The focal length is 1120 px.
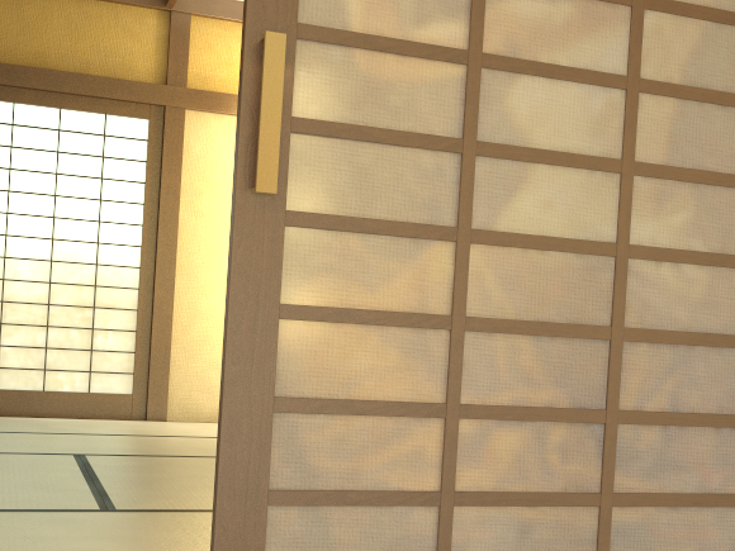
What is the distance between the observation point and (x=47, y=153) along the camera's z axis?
7.89m

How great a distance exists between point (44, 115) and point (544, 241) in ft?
20.3

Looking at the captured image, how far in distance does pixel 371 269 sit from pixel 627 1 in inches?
32.3

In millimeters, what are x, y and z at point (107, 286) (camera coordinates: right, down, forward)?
(-1814, 85, 7976)

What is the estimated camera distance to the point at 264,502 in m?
2.15

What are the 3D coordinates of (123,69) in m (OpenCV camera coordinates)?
(-1.70, -1.43, 8.05)

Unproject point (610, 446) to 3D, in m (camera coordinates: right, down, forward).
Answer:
(0.52, 0.37, 2.39)

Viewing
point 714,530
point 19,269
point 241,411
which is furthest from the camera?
point 19,269

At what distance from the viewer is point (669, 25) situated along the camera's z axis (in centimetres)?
246

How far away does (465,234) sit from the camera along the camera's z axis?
230 cm

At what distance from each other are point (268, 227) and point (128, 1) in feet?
20.6

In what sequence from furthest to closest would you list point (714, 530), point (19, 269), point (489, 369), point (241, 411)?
point (19, 269), point (714, 530), point (489, 369), point (241, 411)

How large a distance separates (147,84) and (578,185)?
6.09 metres

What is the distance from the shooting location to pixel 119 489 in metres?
4.76

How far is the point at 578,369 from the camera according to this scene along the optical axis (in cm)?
238

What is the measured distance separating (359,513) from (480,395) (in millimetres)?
348

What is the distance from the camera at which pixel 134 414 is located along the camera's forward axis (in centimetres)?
799

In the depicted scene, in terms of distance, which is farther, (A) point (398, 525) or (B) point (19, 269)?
(B) point (19, 269)

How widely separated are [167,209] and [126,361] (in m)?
1.11

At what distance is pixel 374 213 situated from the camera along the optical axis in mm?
2245

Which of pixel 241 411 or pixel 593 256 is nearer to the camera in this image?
pixel 241 411

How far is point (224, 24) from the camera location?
8.28 m

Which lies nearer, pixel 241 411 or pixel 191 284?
pixel 241 411
